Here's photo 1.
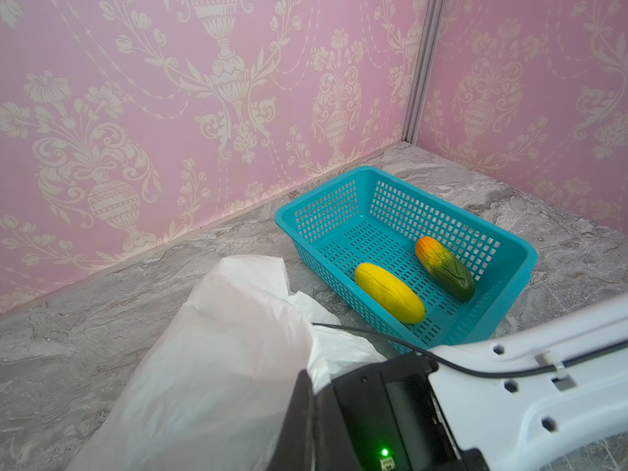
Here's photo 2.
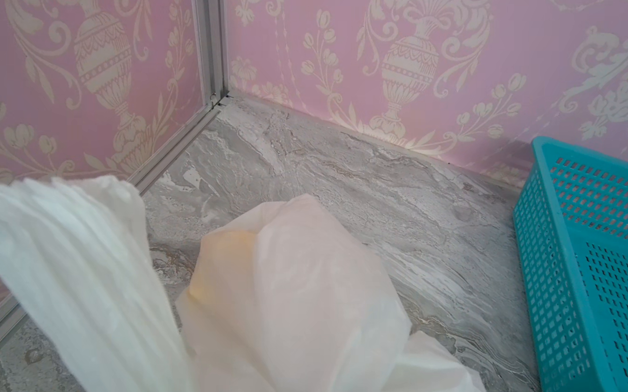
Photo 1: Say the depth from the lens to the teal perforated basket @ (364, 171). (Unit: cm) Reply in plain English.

Roughly 57.6 centimeters from the viewpoint.

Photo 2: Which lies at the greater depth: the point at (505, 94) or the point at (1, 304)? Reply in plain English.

The point at (505, 94), I'd say.

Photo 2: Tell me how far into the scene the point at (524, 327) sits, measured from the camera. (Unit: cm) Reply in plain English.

Depth: 35.6 centimeters.

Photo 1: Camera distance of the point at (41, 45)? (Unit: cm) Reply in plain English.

Somewhere near 36.2 centimeters.

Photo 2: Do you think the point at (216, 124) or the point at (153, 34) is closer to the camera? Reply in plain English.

The point at (153, 34) is nearer.

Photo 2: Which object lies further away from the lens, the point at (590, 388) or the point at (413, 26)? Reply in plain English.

the point at (413, 26)

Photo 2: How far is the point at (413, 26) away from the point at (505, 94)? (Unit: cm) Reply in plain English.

My estimate is 16.8 centimeters.

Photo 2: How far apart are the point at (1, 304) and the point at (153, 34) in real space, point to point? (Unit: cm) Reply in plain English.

Somewhere around 35.1 centimeters.

